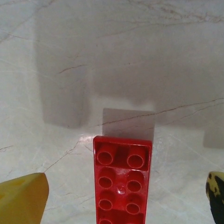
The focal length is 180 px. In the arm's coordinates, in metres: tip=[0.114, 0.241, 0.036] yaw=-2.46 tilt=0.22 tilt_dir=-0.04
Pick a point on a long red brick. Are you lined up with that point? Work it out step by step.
Long red brick: pixel (122, 180)
Where the gripper would land: (129, 171)
Gap right in the picture ≈ -0.005 m
Gap up in the picture ≈ -0.009 m
Picture right, in the arm's axes = (cos(yaw), sin(yaw)) = (cos(-2.46), sin(-2.46)) = (-0.777, -0.630)
Picture up, in the arm's axes = (-sin(yaw), cos(yaw)) = (0.630, -0.777)
Move = gap right · picture right + gap up · picture up = -0.005 · (-0.777, -0.630) + (-0.009) · (0.630, -0.777) = (-0.002, 0.010) m
Target = tip + move = (0.114, 0.241) + (-0.002, 0.010) = (0.112, 0.251) m
Distance to move = √((-0.002)² + 0.010²) = 0.010 m
Lined up (within 0.02 m)? 0.010 < 0.02, so yes
